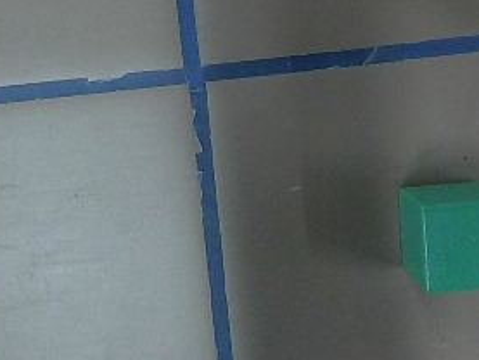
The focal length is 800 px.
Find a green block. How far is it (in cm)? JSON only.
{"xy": [457, 224], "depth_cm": 42.2}
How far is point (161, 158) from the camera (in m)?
0.47
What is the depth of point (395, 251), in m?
0.48
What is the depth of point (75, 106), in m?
0.47
